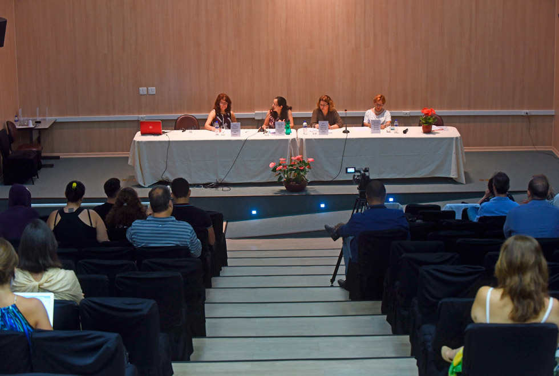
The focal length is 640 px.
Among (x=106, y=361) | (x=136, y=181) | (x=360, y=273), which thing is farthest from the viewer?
(x=136, y=181)

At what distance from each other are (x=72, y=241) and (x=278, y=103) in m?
5.03

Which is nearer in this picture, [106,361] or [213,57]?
[106,361]

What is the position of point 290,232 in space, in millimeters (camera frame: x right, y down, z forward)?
(113, 474, 6898)

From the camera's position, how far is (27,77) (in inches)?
389

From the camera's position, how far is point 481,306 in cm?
256

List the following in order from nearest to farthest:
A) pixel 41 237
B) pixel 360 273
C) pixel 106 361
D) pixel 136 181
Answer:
pixel 106 361
pixel 41 237
pixel 360 273
pixel 136 181

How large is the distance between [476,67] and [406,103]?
1.17 metres

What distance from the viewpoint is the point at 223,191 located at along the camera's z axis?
7.80m

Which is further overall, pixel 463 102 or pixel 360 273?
pixel 463 102

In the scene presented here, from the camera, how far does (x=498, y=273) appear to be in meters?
2.52

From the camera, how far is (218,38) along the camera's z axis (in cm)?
978

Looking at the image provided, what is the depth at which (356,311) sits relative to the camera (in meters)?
4.31

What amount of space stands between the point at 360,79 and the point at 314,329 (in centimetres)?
658

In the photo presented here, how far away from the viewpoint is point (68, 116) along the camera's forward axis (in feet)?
32.9

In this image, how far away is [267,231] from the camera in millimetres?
6957

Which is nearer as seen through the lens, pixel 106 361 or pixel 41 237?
pixel 106 361

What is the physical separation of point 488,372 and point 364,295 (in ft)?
6.41

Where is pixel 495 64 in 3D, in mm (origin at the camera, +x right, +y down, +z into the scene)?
(3295, -1885, 9820)

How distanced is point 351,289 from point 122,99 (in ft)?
21.3

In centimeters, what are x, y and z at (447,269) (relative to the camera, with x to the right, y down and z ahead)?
(84, 41, 322)

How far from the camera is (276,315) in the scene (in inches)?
161

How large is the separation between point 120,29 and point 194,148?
2.87 meters
